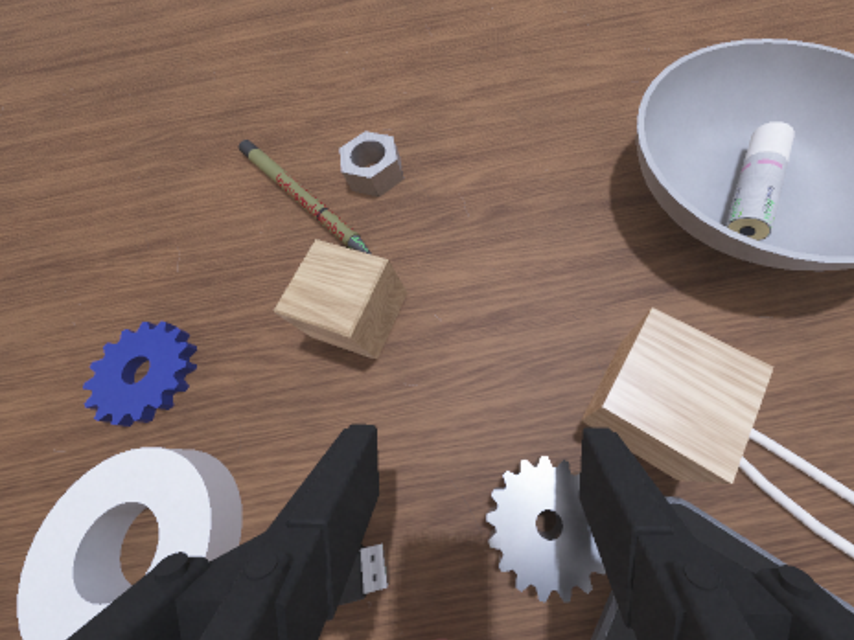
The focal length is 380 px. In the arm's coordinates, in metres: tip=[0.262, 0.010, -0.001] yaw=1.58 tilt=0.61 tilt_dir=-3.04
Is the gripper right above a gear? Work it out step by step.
Gear: at (534, 550)
Going straight down, the gripper lands at: (487, 463)
Gap right in the image ≈ 0.018 m
Gap up in the image ≈ -0.027 m
Image right, in the arm's axes = (cos(yaw), sin(yaw)) = (cos(1.58), sin(1.58)) = (-0.009, 1.000)
Image up, in the arm's axes = (-sin(yaw), cos(yaw)) = (-1.000, -0.009)
Move = gap right * image right + gap up * image up = 0.018 * (-0.009, 1.000) + (-0.027) * (-1.000, -0.009) = (0.027, 0.018) m
New position = tip + move = (0.262, 0.010) + (0.027, 0.018) = (0.289, 0.028) m
Distance to move = sqrt(0.027^2 + 0.018^2) = 0.032 m
Lined up (within 0.02 m)? 0.032 >= 0.02, so no
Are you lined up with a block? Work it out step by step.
Block: at (680, 400)
Going straight down, the gripper lands at: (487, 463)
Gap right in the image ≈ 0.066 m
Gap up in the image ≈ 0.019 m
Image right, in the arm's axes = (cos(yaw), sin(yaw)) = (cos(1.58), sin(1.58)) = (-0.009, 1.000)
Image up, in the arm's axes = (-sin(yaw), cos(yaw)) = (-1.000, -0.009)
Move = gap right * image right + gap up * image up = 0.066 * (-0.009, 1.000) + 0.019 * (-1.000, -0.009) = (-0.020, 0.066) m
New position = tip + move = (0.262, 0.010) + (-0.020, 0.066) = (0.242, 0.076) m
Distance to move = sqrt((-0.020)^2 + 0.066^2) = 0.069 m
Lined up (within 0.02 m)? 0.069 >= 0.02, so no
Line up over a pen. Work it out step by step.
Pen: at (304, 197)
Going straight down, the gripper lands at: (487, 463)
Gap right in the image ≈ -0.105 m
Gap up in the image ≈ 0.137 m
Image right, in the arm's axes = (cos(yaw), sin(yaw)) = (cos(1.58), sin(1.58)) = (-0.009, 1.000)
Image up, in the arm's axes = (-sin(yaw), cos(yaw)) = (-1.000, -0.009)
Move = gap right * image right + gap up * image up = -0.105 * (-0.009, 1.000) + 0.137 * (-1.000, -0.009) = (-0.136, -0.106) m
New position = tip + move = (0.262, 0.010) + (-0.136, -0.106) = (0.126, -0.096) m
Distance to move = sqrt((-0.136)^2 + (-0.106)^2) = 0.172 m
Lined up before moving (within 0.02 m)? 0.172 >= 0.02, so no
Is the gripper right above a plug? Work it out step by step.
Plug: at (367, 574)
Going straight down, the gripper lands at: (487, 463)
Gap right in the image ≈ -0.044 m
Gap up in the image ≈ -0.039 m
Image right, in the arm's axes = (cos(yaw), sin(yaw)) = (cos(1.58), sin(1.58)) = (-0.009, 1.000)
Image up, in the arm's axes = (-sin(yaw), cos(yaw)) = (-1.000, -0.009)
Move = gap right * image right + gap up * image up = -0.044 * (-0.009, 1.000) + (-0.039) * (-1.000, -0.009) = (0.039, -0.044) m
New position = tip + move = (0.262, 0.010) + (0.039, -0.044) = (0.301, -0.034) m
Distance to move = sqrt(0.039^2 + (-0.044)^2) = 0.059 m
Lined up (within 0.02 m)? 0.059 >= 0.02, so no
